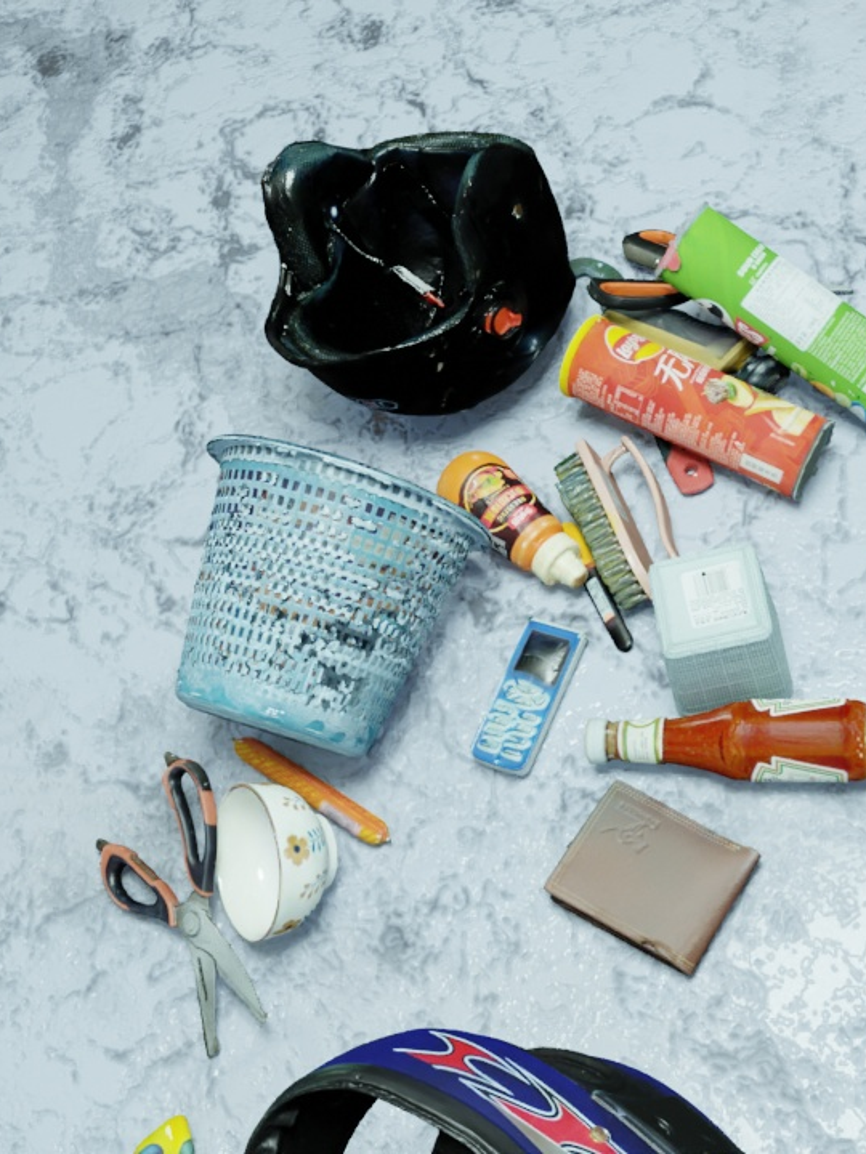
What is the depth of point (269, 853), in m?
1.04
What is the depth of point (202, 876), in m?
1.08
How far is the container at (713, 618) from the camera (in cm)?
107.1
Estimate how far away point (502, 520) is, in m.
1.14
